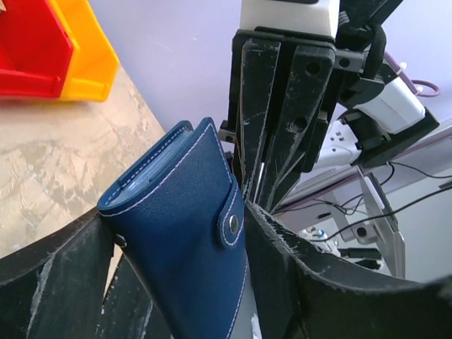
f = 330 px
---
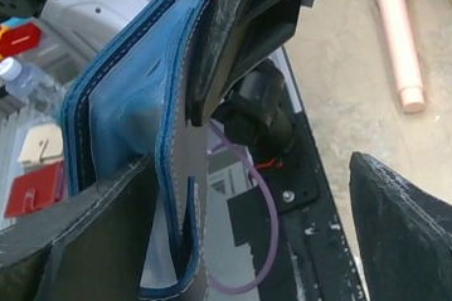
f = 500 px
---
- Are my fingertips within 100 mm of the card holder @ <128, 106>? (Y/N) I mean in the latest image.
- Y
